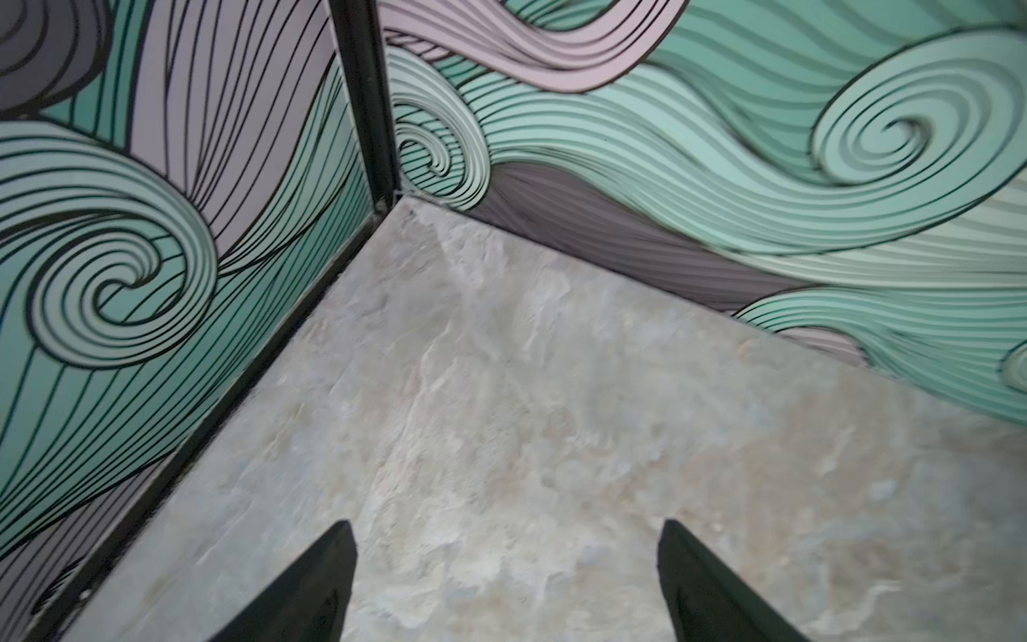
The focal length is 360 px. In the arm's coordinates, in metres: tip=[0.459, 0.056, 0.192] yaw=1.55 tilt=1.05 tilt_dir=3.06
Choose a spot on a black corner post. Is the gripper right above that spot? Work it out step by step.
Black corner post: at (367, 100)
Where the gripper would land: (475, 566)
Error right in the picture ~ -0.128 m
Error up in the picture ~ 0.376 m
Picture right, in the arm's axes = (cos(yaw), sin(yaw)) = (cos(1.55), sin(1.55)) = (0.021, 1.000)
Picture up, in the arm's axes = (-sin(yaw), cos(yaw)) = (-1.000, 0.021)
Move = error right * picture right + error up * picture up = -0.128 * (0.021, 1.000) + 0.376 * (-1.000, 0.021) = (-0.379, -0.120) m
New position = tip + move = (0.459, 0.056) + (-0.379, -0.120) = (0.080, -0.064) m
Distance to move = sqrt((-0.379)**2 + (-0.120)**2) = 0.398 m
Lined up (within 0.02 m)? 0.398 >= 0.02, so no
